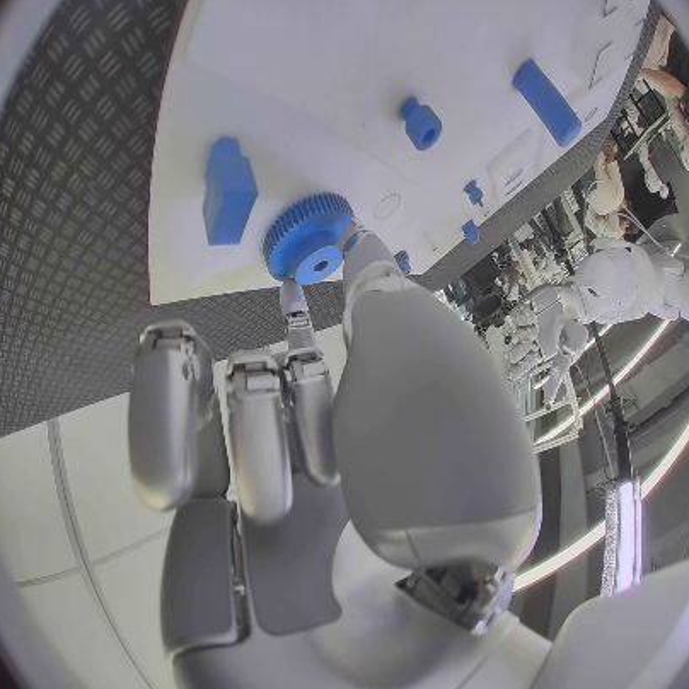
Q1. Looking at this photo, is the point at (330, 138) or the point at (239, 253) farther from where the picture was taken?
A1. The point at (239, 253).

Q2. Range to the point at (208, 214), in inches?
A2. Approximately 2.6 inches.

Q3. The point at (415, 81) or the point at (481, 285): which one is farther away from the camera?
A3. The point at (481, 285).

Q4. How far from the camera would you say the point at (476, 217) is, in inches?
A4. Approximately 10.4 inches.

